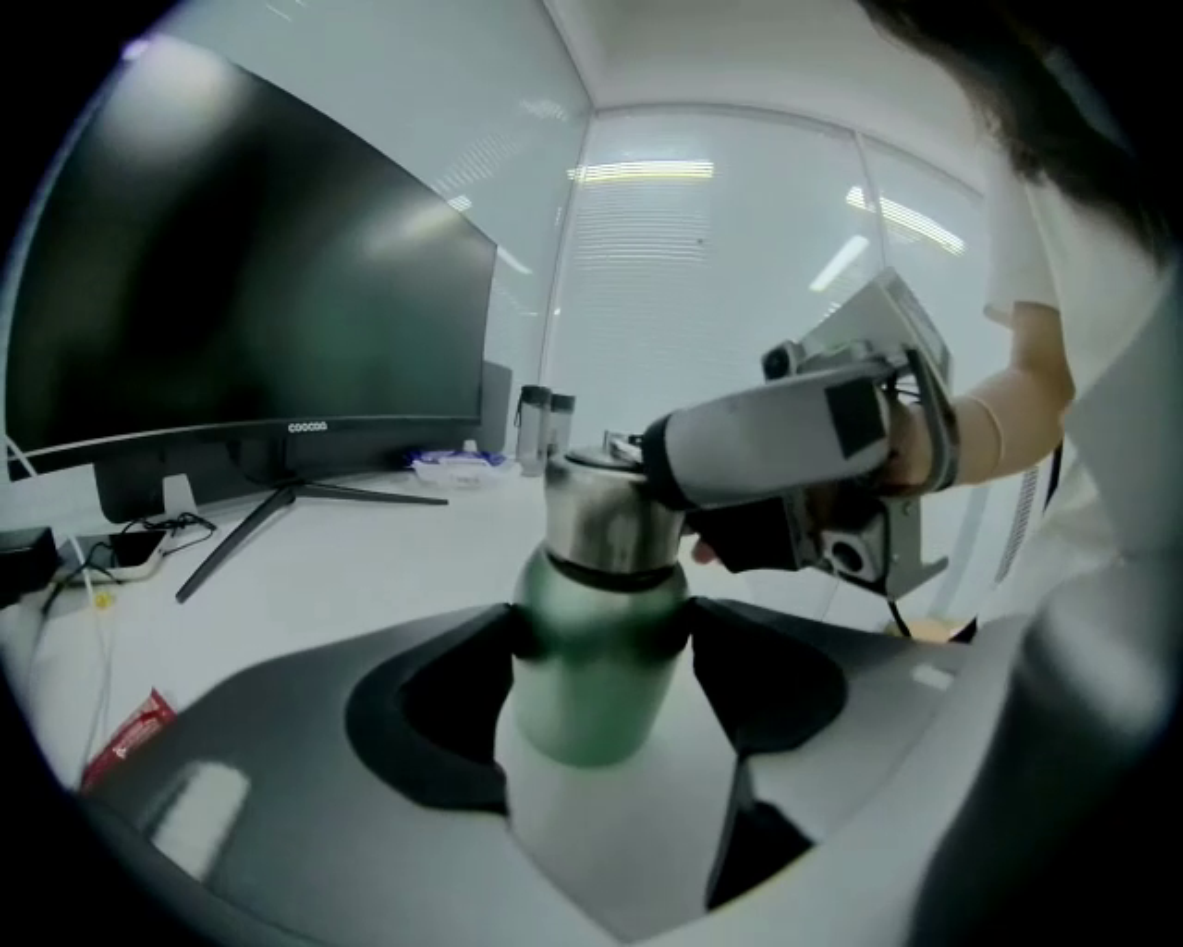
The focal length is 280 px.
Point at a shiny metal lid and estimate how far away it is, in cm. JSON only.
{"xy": [605, 524], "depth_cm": 5.3}
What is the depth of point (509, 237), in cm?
62.4
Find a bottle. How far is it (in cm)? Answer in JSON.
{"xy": [601, 590], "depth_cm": 5.3}
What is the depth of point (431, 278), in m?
0.322
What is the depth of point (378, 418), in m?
0.295
